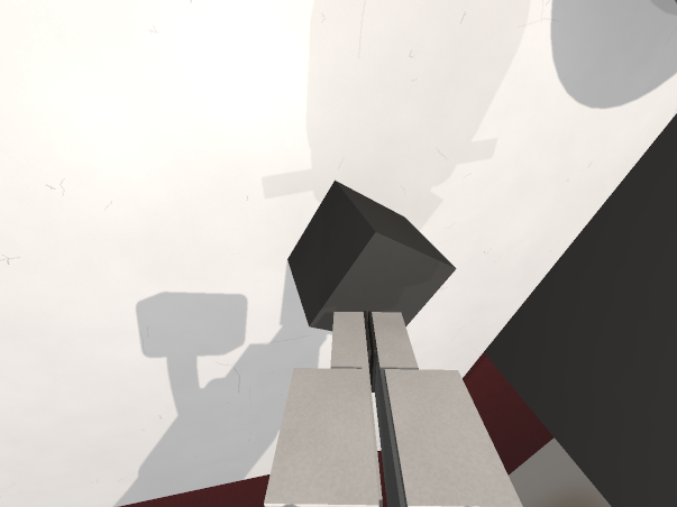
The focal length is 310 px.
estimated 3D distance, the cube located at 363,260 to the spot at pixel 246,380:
6.3in
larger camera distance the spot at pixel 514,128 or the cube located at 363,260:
the spot at pixel 514,128
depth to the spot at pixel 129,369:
7.5in
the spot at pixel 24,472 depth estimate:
8.4in
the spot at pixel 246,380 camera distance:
9.1in
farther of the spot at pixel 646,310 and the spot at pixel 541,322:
the spot at pixel 541,322
